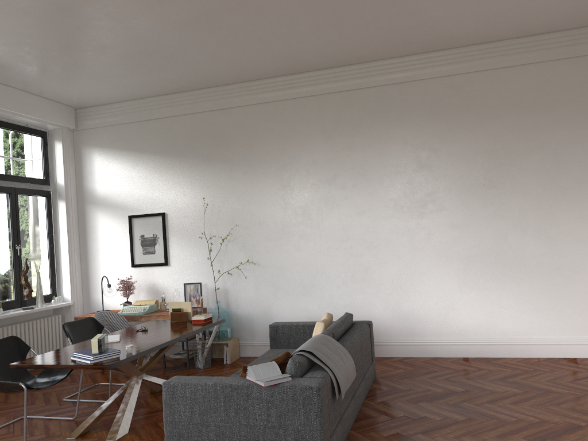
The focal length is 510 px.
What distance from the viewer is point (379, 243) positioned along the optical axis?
6885 millimetres

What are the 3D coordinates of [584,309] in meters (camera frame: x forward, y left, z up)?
(6.19, -3.53, -0.95)

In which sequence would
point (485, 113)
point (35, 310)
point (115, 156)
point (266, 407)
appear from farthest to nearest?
1. point (115, 156)
2. point (35, 310)
3. point (485, 113)
4. point (266, 407)

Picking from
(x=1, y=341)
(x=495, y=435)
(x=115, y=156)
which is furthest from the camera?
(x=115, y=156)

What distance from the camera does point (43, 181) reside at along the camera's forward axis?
7.96m

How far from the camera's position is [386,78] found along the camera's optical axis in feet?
22.4

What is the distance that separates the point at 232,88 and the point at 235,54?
1.17 metres

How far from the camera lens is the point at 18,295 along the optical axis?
735cm

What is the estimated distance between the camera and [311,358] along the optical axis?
3.87m

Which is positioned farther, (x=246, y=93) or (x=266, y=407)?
(x=246, y=93)

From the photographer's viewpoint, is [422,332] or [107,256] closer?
[422,332]

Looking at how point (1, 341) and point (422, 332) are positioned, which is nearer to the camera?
point (1, 341)

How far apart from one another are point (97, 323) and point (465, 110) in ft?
17.7

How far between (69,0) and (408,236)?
185 inches

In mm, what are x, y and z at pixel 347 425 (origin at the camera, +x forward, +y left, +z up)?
(4257, -449, -1624)

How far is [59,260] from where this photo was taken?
8092 millimetres

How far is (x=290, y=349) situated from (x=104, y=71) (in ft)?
14.0

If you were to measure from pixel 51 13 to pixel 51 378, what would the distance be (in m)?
3.56

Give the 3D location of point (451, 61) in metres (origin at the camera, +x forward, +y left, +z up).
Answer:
(6.59, -2.04, 2.21)

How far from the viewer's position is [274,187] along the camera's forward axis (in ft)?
24.0

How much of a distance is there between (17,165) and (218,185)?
117 inches

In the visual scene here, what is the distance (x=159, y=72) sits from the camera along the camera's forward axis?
6.77m

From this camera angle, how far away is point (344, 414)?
13.8 feet
